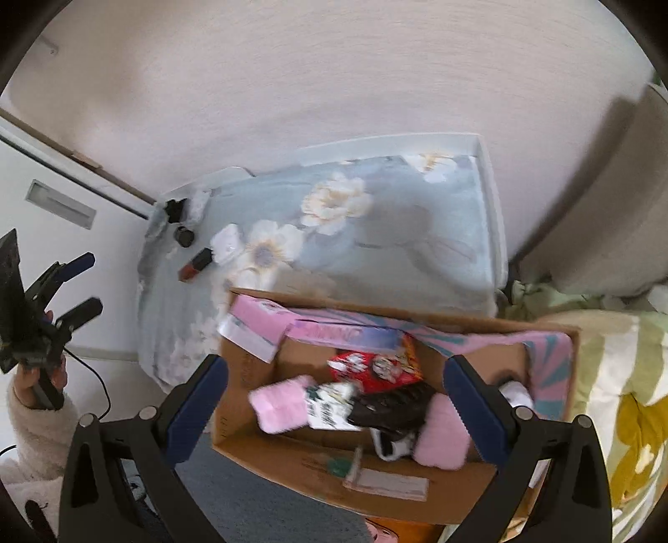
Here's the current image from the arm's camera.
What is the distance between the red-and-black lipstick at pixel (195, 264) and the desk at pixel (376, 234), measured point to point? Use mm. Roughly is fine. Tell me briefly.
About 289 mm.
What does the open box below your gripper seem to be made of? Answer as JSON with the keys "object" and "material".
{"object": "open box", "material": "cardboard"}
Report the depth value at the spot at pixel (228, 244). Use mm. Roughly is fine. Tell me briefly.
382 mm or so.
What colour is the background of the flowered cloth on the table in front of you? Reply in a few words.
Pale greyish blue
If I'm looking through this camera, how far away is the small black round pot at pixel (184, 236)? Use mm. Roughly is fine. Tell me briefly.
Maybe 403 mm.
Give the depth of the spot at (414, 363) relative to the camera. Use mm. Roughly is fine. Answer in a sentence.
I'd say 241 mm.
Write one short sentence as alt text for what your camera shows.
A gripper hovers over an open box of assorted items beside a table with a floral cover.
